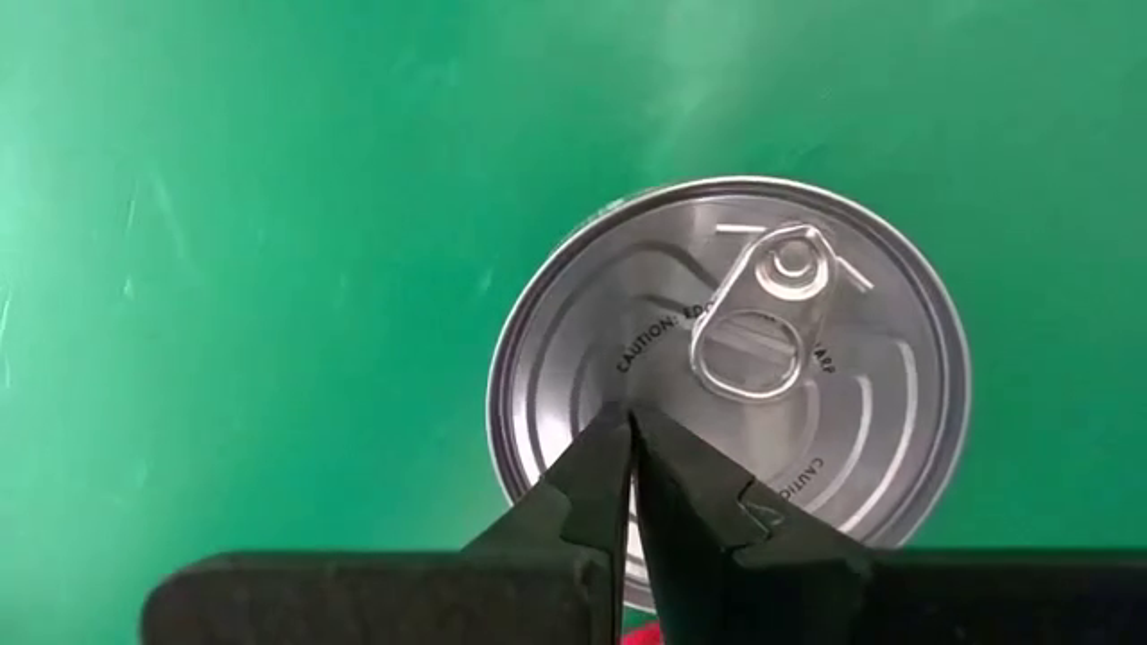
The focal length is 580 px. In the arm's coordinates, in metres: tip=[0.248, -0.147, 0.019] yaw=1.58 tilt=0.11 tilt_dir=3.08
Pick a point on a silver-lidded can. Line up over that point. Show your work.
Silver-lidded can: pixel (739, 305)
Going straight down, the gripper lands at: (627, 405)
Gap right in the picture ≈ 0.023 m
Gap up in the picture ≈ 0.021 m
Picture right, in the arm's axes = (cos(yaw), sin(yaw)) = (cos(1.58), sin(1.58)) = (-0.009, 1.000)
Picture up, in the arm's axes = (-sin(yaw), cos(yaw)) = (-1.000, -0.009)
Move = gap right × picture right + gap up × picture up = 0.023 × (-0.009, 1.000) + 0.021 × (-1.000, -0.009) = (-0.021, 0.023) m
Goal = tip + move = (0.248, -0.147) + (-0.021, 0.023) = (0.227, -0.124) m
Length of the move = √((-0.021)² + 0.023²) = 0.031 m
Lined up before moving (within 0.02 m)? 0.031 ≥ 0.02, so no
